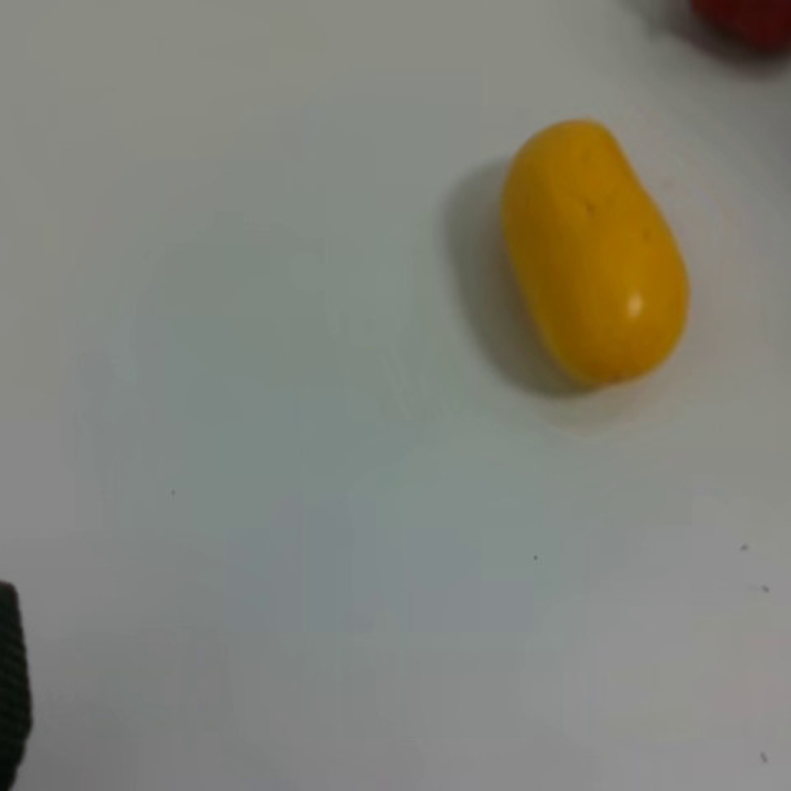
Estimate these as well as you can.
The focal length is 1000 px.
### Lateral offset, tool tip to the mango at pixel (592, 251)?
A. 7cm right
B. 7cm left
A

